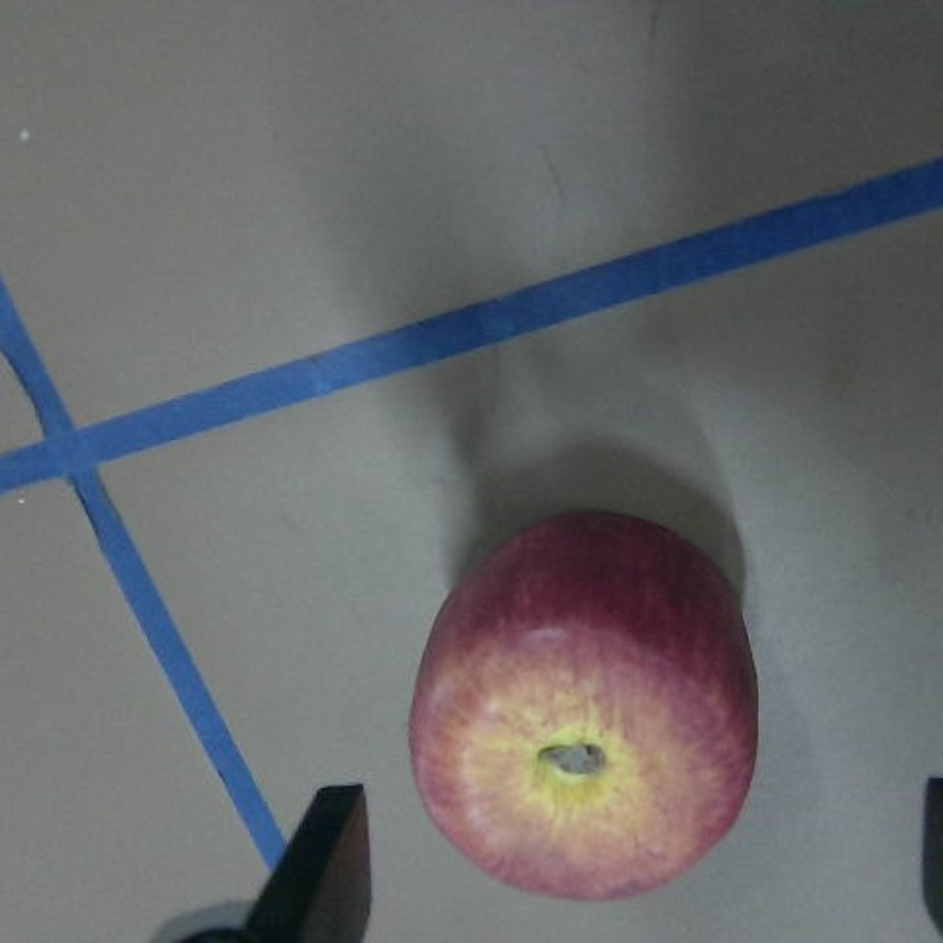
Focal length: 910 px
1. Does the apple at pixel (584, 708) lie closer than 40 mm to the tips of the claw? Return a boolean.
True
